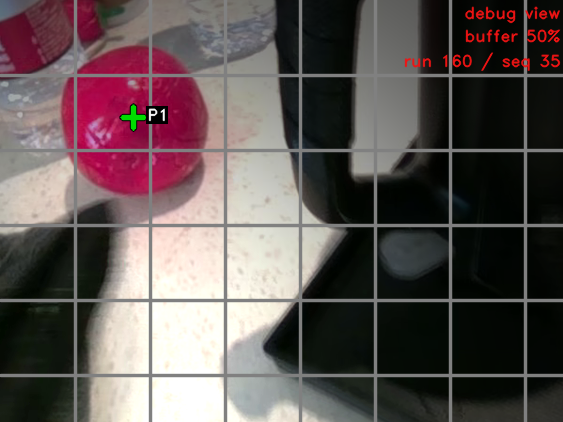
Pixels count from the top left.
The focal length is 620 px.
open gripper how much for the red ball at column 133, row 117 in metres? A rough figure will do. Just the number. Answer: 0.08
